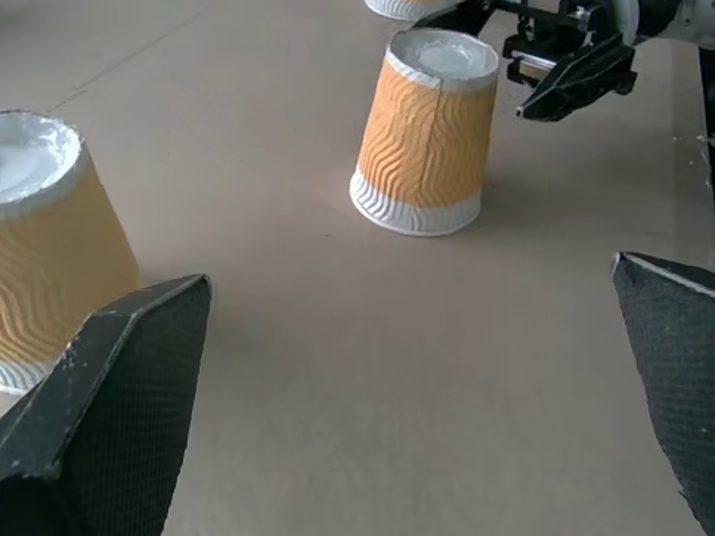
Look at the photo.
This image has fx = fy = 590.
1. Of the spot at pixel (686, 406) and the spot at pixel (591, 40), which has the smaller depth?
The spot at pixel (686, 406)
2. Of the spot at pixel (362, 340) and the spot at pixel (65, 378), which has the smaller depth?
The spot at pixel (65, 378)
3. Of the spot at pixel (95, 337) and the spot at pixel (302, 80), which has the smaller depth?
The spot at pixel (95, 337)
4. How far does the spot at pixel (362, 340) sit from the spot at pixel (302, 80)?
225 mm
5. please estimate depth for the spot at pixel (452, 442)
230 mm
